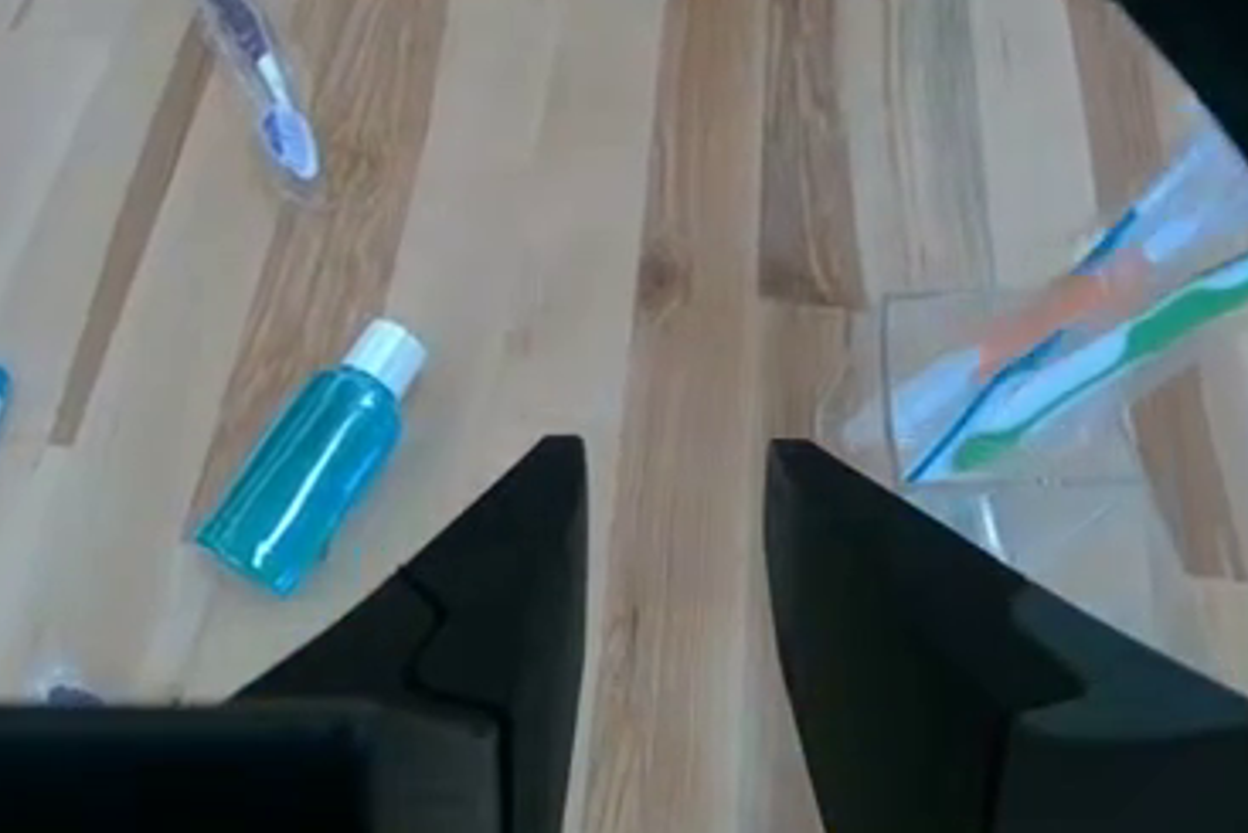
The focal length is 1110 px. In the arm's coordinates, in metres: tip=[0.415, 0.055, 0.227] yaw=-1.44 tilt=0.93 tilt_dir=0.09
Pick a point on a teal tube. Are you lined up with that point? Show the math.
Teal tube: at (300, 460)
Where the gripper would land if lowered vertically: (570, 819)
Offset right in the image: about -0.085 m
Offset up in the image: about 0.098 m
Image right, in the arm's axes = (cos(yaw), sin(yaw)) = (cos(-1.44), sin(-1.44)) = (0.130, -0.991)
Image up, in the arm's axes = (-sin(yaw), cos(yaw)) = (0.991, 0.130)
Move = offset right * image right + offset up * image up = -0.085 * (0.130, -0.991) + 0.098 * (0.991, 0.130) = (0.086, 0.097) m
Target = tip + move = (0.415, 0.055) + (0.086, 0.097) = (0.501, 0.152) m
Length of the move = sqrt(0.086^2 + 0.097^2) = 0.130 m
Lined up (within 0.02 m)? 0.130 >= 0.02, so no
